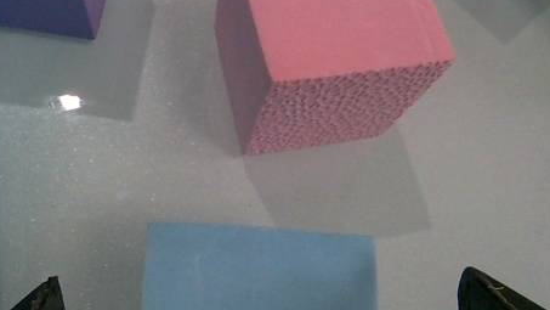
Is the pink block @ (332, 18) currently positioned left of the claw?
No.

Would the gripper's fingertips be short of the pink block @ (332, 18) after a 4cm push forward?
Yes.

